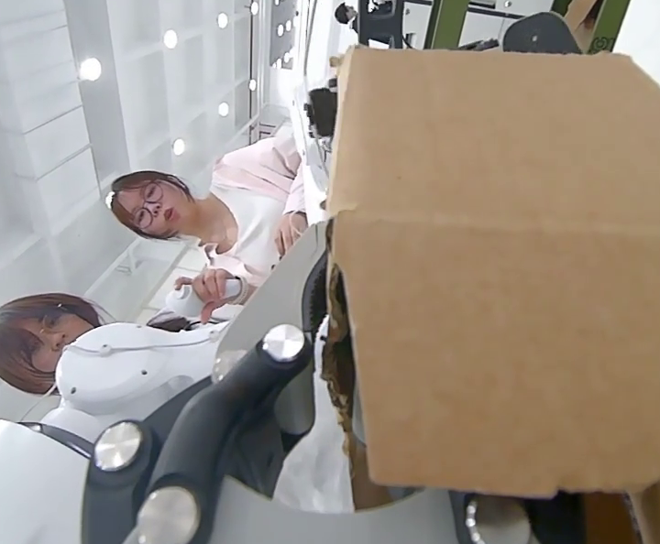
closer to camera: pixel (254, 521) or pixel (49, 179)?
That would be pixel (254, 521).
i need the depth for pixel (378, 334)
Estimated at 6.2 centimetres.
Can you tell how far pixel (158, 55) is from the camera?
I'd say 506.5 centimetres.
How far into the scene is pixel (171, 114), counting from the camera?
Looks like 556.2 centimetres.
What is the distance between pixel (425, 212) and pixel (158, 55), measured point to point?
My estimate is 601.3 centimetres.
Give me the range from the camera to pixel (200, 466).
6.9 centimetres or so.
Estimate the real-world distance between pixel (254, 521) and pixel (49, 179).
500.0 centimetres or so.
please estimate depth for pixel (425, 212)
That's 7.0 centimetres.
